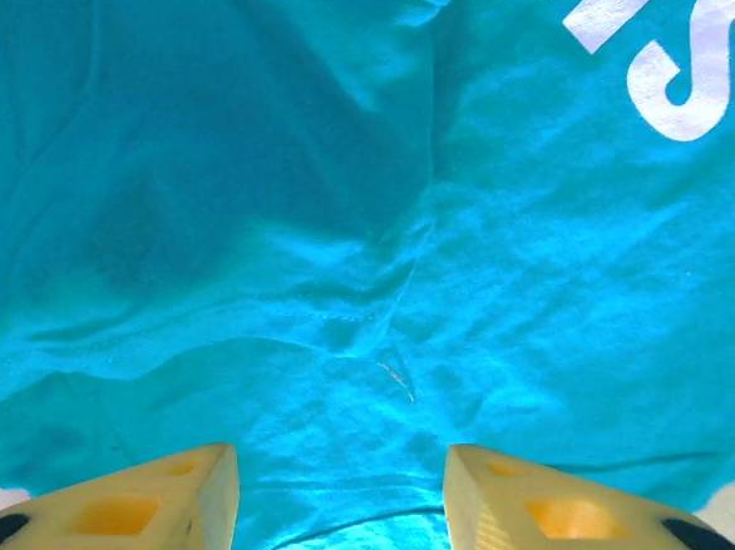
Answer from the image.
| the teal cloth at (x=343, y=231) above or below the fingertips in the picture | above |
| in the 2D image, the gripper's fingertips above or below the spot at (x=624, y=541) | above |
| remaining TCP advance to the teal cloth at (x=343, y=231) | 48 millimeters |
